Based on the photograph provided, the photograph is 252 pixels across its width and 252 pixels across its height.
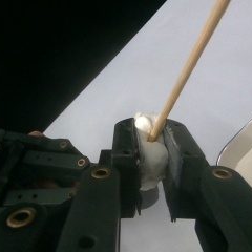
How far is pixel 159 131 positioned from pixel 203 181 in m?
0.031

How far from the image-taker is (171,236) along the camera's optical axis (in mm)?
190

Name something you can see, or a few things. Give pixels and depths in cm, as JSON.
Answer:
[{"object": "white marshmallow", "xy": [150, 158], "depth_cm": 9.1}]

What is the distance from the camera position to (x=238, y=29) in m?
0.273

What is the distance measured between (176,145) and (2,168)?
11.6 cm

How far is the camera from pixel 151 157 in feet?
0.300

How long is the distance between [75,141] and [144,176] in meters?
0.290

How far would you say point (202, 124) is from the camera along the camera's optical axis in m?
0.233

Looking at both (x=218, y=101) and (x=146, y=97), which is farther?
(x=146, y=97)

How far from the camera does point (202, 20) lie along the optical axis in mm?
331

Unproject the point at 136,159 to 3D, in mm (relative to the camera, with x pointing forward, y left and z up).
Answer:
(78, -3, -12)

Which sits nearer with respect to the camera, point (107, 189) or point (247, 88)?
point (107, 189)

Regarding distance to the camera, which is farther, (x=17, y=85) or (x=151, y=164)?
(x=17, y=85)

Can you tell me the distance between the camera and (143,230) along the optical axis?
21.0 centimetres

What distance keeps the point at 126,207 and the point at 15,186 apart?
0.095 m

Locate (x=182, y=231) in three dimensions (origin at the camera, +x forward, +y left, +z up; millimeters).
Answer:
(187, -46, -87)

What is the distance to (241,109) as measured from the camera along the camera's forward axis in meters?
0.214

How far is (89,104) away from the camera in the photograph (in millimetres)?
410
